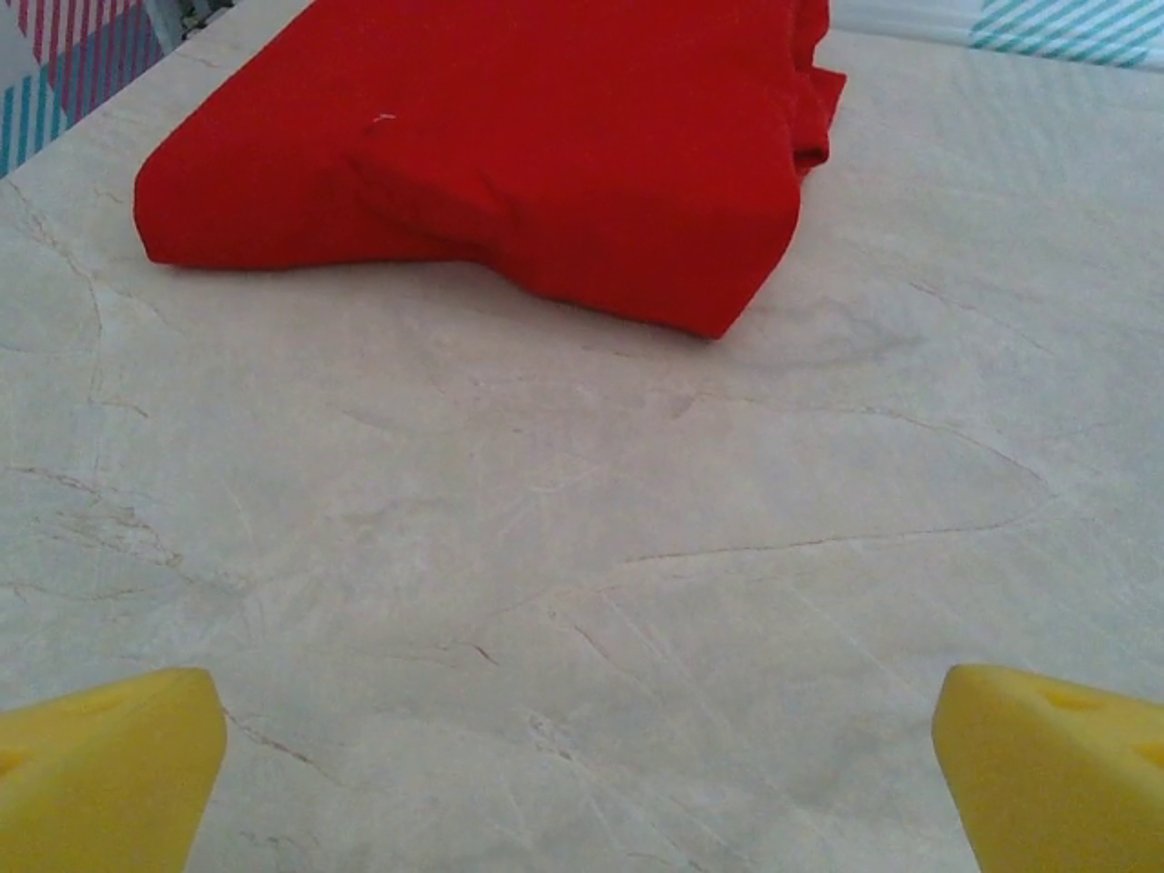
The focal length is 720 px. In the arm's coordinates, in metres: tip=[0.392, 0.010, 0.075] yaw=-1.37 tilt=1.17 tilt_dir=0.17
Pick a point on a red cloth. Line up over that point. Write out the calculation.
Red cloth: pixel (612, 153)
Spot straight below the gripper: (556, 818)
Error right in the image ≈ 0.013 m
Error up in the image ≈ 0.158 m
Image right, in the arm's axes = (cos(yaw), sin(yaw)) = (cos(-1.37), sin(-1.37)) = (0.199, -0.980)
Image up, in the arm's axes = (-sin(yaw), cos(yaw)) = (0.980, 0.199)
Move = error right · image right + error up · image up = 0.013 · (0.199, -0.980) + 0.158 · (0.980, 0.199) = (0.157, 0.019) m
New position = tip + move = (0.392, 0.010) + (0.157, 0.019) = (0.549, 0.029) m
Length of the move = √(0.157² + 0.019²) = 0.158 m
Lined up already (within 0.02 m)? 0.158 ≥ 0.02, so no
